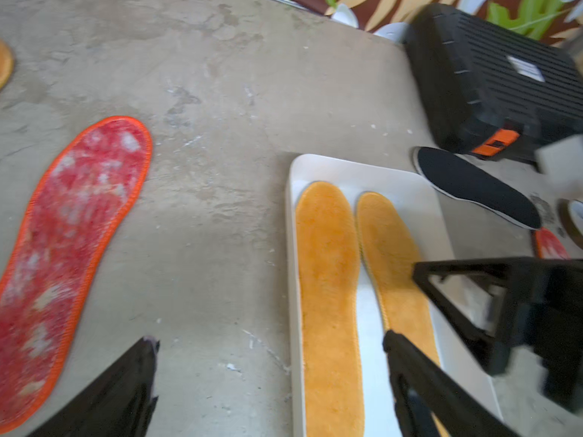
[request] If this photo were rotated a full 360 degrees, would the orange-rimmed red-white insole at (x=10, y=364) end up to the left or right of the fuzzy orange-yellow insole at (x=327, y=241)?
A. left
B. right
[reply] A. left
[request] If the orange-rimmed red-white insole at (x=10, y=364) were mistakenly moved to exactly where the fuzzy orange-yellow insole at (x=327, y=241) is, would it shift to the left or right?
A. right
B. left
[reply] A. right
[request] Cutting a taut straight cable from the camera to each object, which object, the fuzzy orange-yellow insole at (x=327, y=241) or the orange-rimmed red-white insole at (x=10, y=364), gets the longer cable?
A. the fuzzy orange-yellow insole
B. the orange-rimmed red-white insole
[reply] A. the fuzzy orange-yellow insole
